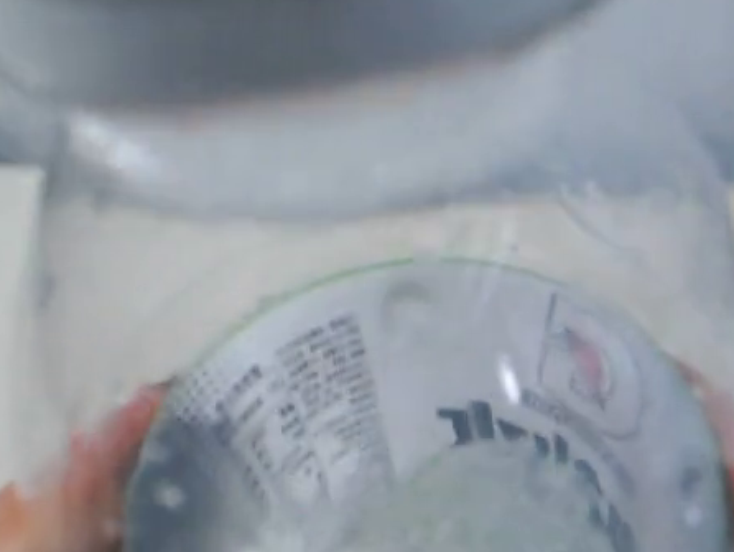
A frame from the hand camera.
Q: how far is the surface at <657, 35> from the surface at <18, 223> in real life
Use inches. Round it. Just the number.
A: 20
Q: Work out how far the surface at <20, 213> is from the camera's viewpoint. Use inches. Round it. Just the number.
A: 26
Q: In this picture, how far from the camera is the surface at <18, 223> (inches)? Round it. Just the number.
A: 26
Q: Distance of the surface at <693, 102> from the lens (inches)? Round it. Just the number.
A: 26
Q: Say the depth of the surface at <647, 40>. Use inches. Round it. Just the number.
A: 24
Q: Let me know whether the surface at <657, 35> is farther from the camera than 10 in. Return a boolean.
A: true
